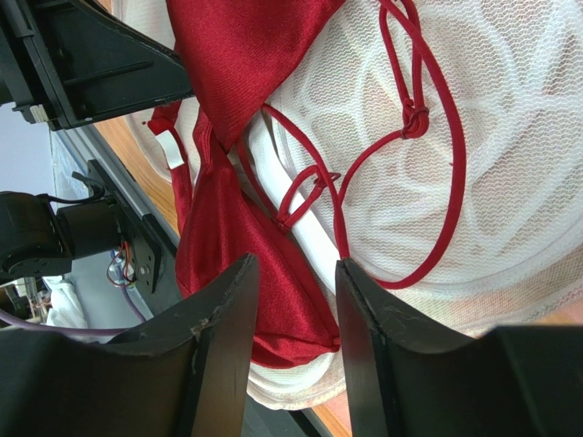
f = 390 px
Who is nearer to the camera, the surface at <11, 398> or the surface at <350, 182>?
surface at <11, 398>
Which is the more distant of the surface at <3, 267> and the surface at <90, 270>?
surface at <90, 270>
How long would a straight line from the surface at <182, 108> to the surface at <470, 177> be in inches? Just the number.
9.4
How far is the surface at <470, 177> from where the picture was taken in inches? Just the number.
5.9
Which is further off, the surface at <467, 288> or the surface at <182, 108>?
surface at <182, 108>
What's the length of the vector from the surface at <11, 398> to the surface at <467, 288> in inches? Just the number.
5.8
